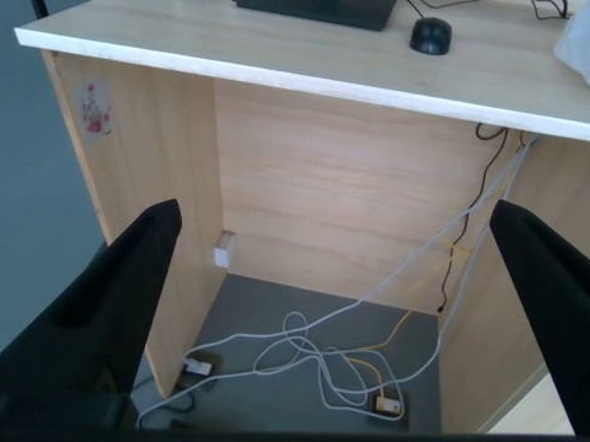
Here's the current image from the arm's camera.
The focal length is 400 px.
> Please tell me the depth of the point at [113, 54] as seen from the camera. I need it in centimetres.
42.6 cm from the camera.
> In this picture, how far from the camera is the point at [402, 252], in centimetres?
Roughly 107.4 cm.
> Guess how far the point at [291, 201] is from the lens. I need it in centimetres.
Roughly 104.1 cm from the viewpoint.
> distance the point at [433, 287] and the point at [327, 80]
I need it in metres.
0.884 m
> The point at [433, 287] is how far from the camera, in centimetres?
112.6 cm or so.
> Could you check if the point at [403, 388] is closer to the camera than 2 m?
yep
